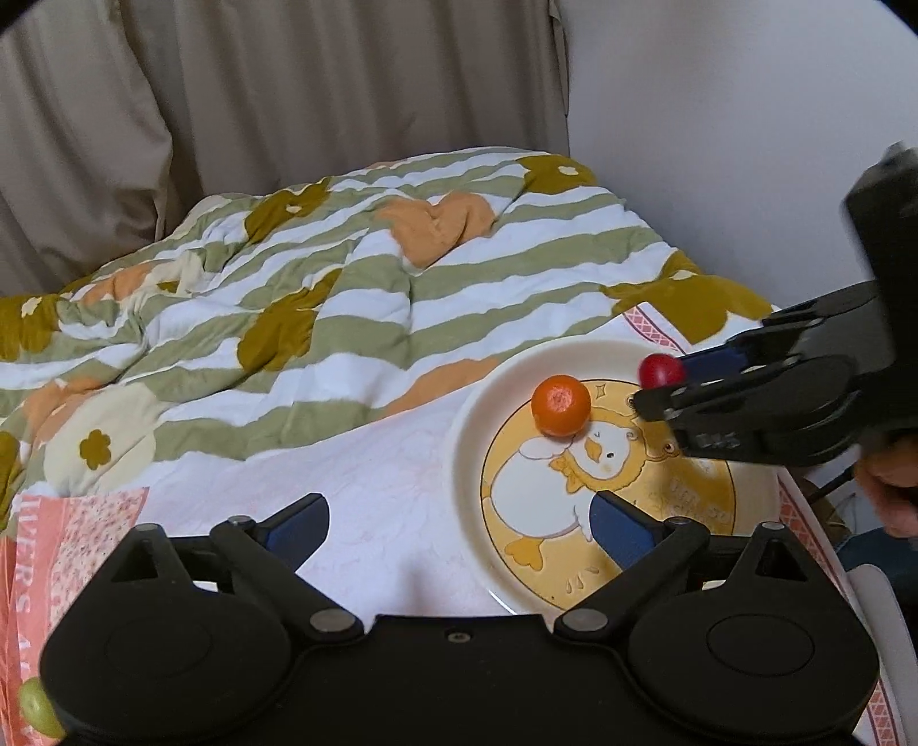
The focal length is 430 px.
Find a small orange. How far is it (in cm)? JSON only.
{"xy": [562, 402], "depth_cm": 25.0}
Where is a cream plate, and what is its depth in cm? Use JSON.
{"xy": [521, 490], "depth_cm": 24.8}
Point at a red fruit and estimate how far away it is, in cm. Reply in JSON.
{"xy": [658, 369], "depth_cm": 22.5}
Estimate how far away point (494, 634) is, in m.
0.060
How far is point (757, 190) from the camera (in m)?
0.573
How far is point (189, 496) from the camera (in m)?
0.283
